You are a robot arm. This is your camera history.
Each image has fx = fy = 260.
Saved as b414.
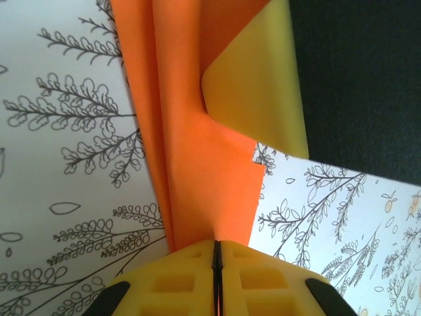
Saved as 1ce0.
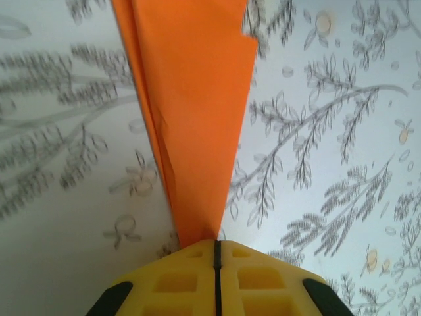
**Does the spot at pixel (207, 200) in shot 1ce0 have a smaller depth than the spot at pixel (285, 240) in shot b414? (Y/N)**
Y

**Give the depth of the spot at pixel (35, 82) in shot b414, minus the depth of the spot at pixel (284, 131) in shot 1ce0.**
-4.2 centimeters

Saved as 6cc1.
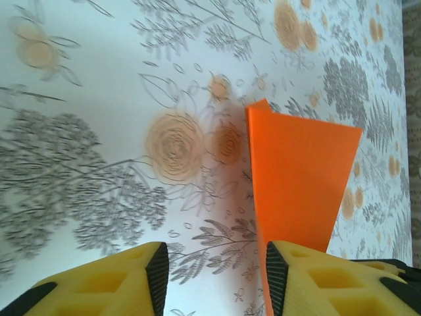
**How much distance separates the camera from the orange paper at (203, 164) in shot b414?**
8.7 centimeters

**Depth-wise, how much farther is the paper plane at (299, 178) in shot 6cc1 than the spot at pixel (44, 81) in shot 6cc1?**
5.3 centimeters

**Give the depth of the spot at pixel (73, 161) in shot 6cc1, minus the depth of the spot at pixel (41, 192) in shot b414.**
4.8 centimeters

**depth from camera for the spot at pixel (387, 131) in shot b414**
5.0 centimeters

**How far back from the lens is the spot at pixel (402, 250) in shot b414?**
18.6 centimeters

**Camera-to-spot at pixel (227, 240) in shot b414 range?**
8.9 centimeters

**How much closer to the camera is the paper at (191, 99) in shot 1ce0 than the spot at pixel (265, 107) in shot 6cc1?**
12.3 centimeters

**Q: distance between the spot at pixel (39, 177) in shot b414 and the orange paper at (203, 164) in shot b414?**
4.7 centimeters

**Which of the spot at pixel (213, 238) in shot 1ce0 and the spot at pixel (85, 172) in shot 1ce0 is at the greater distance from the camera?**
The spot at pixel (213, 238) in shot 1ce0

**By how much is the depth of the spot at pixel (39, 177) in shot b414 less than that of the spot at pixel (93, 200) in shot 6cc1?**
5.3 centimeters

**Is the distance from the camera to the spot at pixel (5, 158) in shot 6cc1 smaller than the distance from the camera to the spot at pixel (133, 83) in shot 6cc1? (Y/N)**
Y

